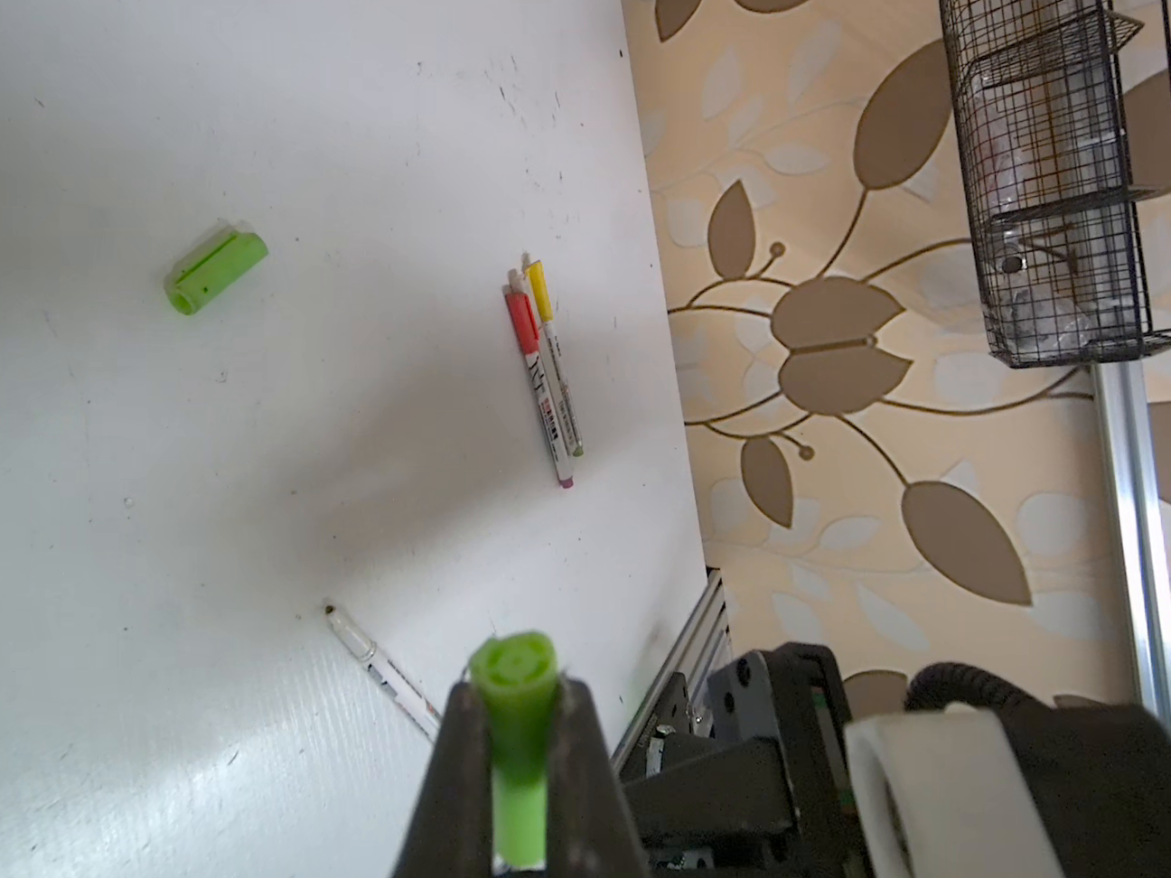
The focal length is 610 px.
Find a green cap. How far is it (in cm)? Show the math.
Position in the image: (242, 251)
Endpoints: (172, 304), (257, 236)
Size in pixels = √((257 - 172)² + (304 - 236)²) = 109 px
Physical size ≈ 4.0 cm
Distance = focal length · physical size / size in pixels = 610 · 4.0 / 109 = 22.4 cm
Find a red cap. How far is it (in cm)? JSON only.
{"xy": [513, 300], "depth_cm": 40.8}
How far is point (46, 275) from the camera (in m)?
0.18
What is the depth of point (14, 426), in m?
0.17
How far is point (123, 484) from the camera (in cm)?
19.6
